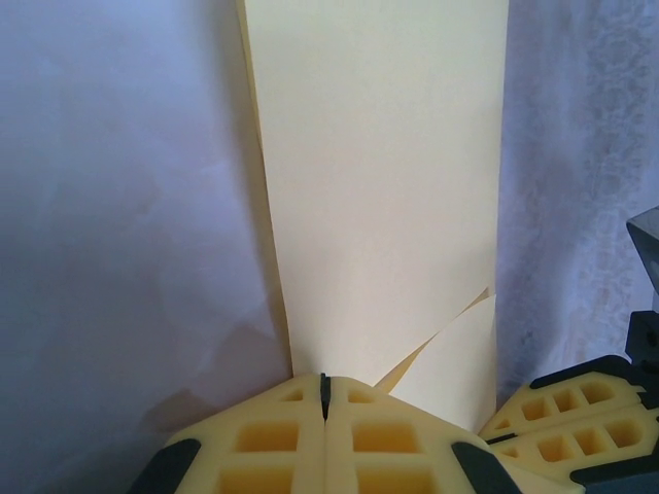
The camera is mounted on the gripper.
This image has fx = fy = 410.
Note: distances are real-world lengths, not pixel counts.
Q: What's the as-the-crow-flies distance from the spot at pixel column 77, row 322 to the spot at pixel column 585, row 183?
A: approx 27.2 cm
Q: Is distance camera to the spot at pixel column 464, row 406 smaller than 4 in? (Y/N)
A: N.
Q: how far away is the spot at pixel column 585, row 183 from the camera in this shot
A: Approximately 24.3 cm.
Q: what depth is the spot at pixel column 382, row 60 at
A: Approximately 10.1 cm.
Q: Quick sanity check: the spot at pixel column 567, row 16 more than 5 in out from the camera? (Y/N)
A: Y.
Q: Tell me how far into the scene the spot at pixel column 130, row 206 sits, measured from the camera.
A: It's 6.4 cm away.
